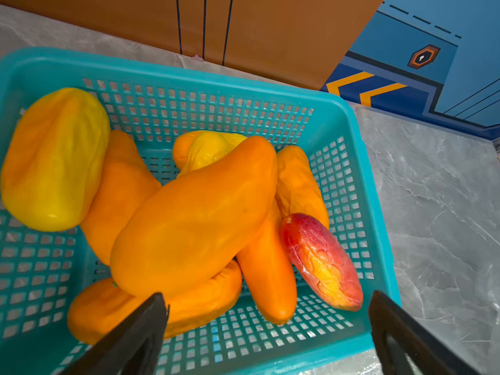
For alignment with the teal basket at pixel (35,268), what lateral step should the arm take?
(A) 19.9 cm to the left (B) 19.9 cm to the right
(A)
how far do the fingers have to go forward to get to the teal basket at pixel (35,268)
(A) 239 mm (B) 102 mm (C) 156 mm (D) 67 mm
(D)
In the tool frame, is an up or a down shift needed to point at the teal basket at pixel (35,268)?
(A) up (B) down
(B)
